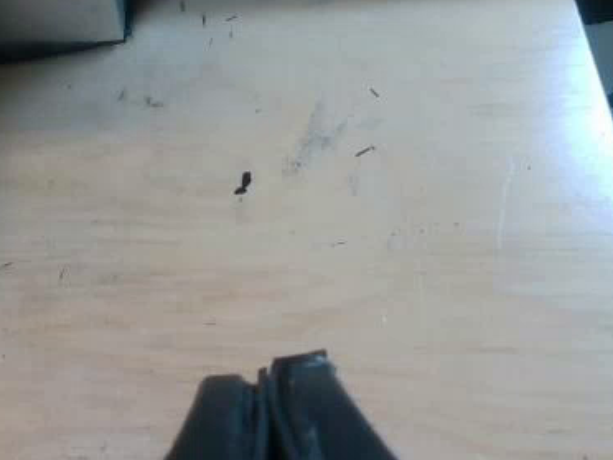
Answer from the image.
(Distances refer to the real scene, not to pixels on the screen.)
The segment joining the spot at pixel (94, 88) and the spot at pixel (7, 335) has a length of 14.0 centimetres.
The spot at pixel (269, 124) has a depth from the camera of 45.9 centimetres.
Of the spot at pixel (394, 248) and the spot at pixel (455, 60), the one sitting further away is the spot at pixel (455, 60).
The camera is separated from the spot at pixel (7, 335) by 39.4 centimetres.
